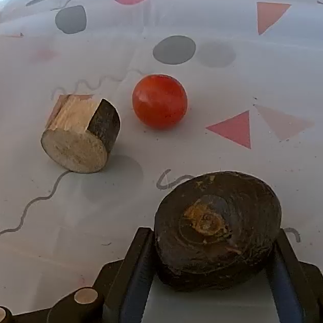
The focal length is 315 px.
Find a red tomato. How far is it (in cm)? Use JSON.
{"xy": [159, 102], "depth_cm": 15.7}
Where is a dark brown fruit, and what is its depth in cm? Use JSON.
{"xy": [217, 229], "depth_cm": 10.3}
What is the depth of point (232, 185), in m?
0.114
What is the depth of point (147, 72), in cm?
20.2
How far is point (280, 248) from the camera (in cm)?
9.9
